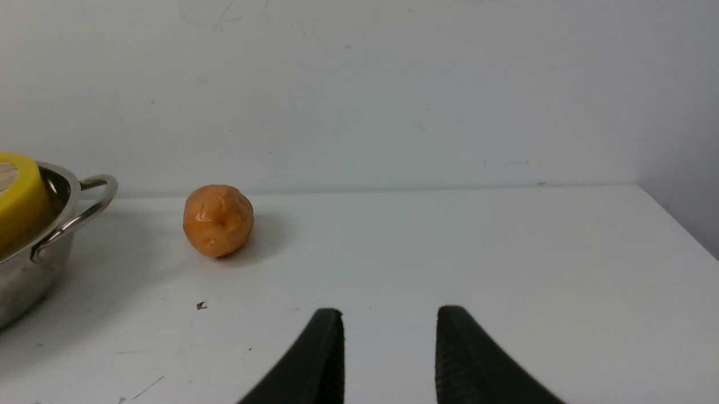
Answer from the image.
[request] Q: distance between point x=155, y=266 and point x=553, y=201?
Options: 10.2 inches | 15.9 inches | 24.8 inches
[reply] 15.9 inches
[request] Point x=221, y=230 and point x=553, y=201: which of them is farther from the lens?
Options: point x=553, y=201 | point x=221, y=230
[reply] point x=553, y=201
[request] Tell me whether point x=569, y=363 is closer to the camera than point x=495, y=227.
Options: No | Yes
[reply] Yes
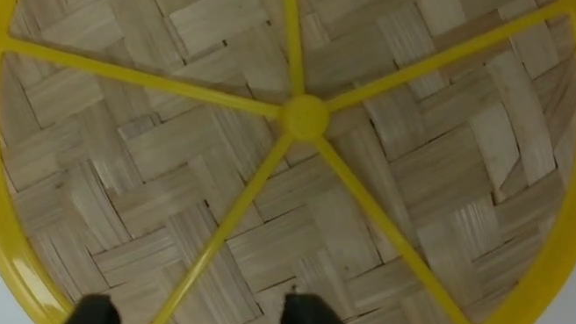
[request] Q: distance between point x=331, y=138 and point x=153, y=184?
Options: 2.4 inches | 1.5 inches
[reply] 2.4 inches
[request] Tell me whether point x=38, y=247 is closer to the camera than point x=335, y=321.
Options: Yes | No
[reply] No
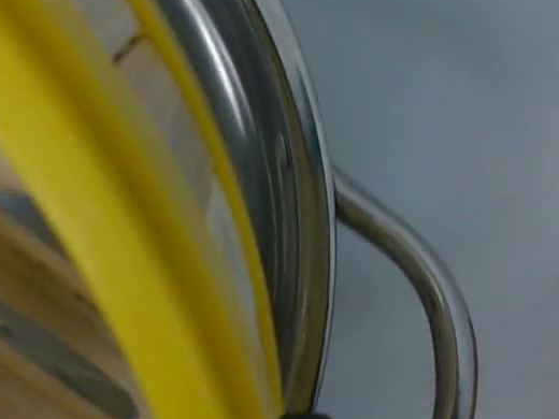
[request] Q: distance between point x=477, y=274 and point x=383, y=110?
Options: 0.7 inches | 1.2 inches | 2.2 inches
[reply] 2.2 inches
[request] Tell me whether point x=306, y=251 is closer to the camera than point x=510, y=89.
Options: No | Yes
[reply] Yes
